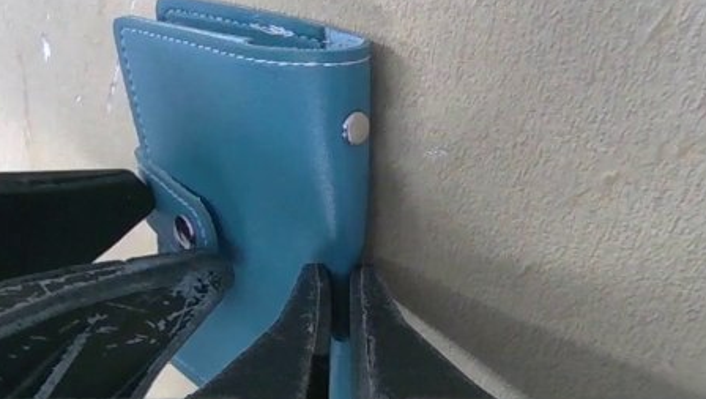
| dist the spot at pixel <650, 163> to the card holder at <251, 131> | 7.9 cm. |
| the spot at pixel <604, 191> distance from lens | 11.1 cm. |
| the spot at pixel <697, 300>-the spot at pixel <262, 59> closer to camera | The spot at pixel <697, 300>. |
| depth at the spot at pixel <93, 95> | 21.8 cm. |
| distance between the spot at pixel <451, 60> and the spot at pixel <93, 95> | 13.8 cm. |
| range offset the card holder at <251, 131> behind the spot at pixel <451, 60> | 2.2 cm. |
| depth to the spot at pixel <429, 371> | 8.7 cm. |
